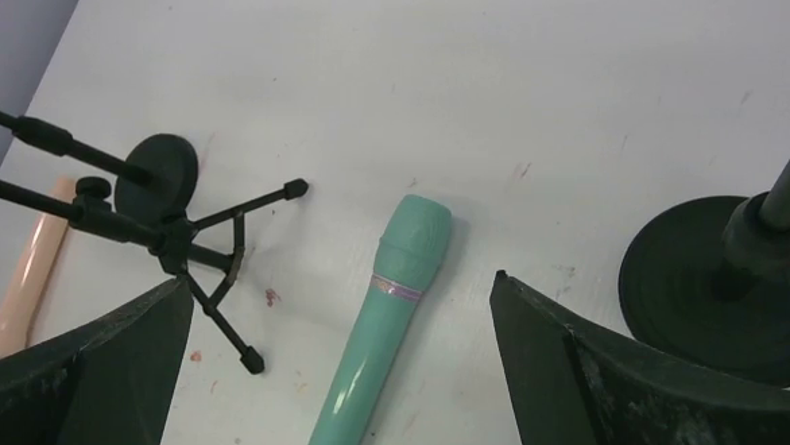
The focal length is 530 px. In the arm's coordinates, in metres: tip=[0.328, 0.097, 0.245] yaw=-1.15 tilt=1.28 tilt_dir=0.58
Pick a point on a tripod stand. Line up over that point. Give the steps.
Tripod stand: pixel (157, 181)
Going straight down, the gripper lands at: (519, 362)
Gap right in the image ≈ -0.340 m
Gap up in the image ≈ 0.196 m
Image right, in the arm's axes = (cos(yaw), sin(yaw)) = (cos(-1.15), sin(-1.15)) = (0.408, -0.913)
Image up, in the arm's axes = (-sin(yaw), cos(yaw)) = (0.913, 0.408)
Move = gap right × image right + gap up × image up = -0.340 × (0.408, -0.913) + 0.196 × (0.913, 0.408) = (0.040, 0.390) m
Target = tip + move = (0.328, 0.097) + (0.040, 0.390) = (0.368, 0.487) m
Distance to move = √(0.040² + 0.390²) = 0.392 m
Lined up before moving (within 0.02 m)? 0.392 ≥ 0.02, so no
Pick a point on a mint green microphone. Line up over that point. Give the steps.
Mint green microphone: pixel (414, 243)
Going straight down, the gripper lands at: (519, 362)
Gap right in the image ≈ -0.051 m
Gap up in the image ≈ 0.077 m
Image right, in the arm's axes = (cos(yaw), sin(yaw)) = (cos(-1.15), sin(-1.15)) = (0.408, -0.913)
Image up, in the arm's axes = (-sin(yaw), cos(yaw)) = (0.913, 0.408)
Move = gap right × image right + gap up × image up = -0.051 × (0.408, -0.913) + 0.077 × (0.913, 0.408) = (0.049, 0.078) m
Target = tip + move = (0.328, 0.097) + (0.049, 0.078) = (0.377, 0.175) m
Distance to move = √(0.049² + 0.078²) = 0.092 m
Lined up before moving (within 0.02 m)? 0.092 ≥ 0.02, so no
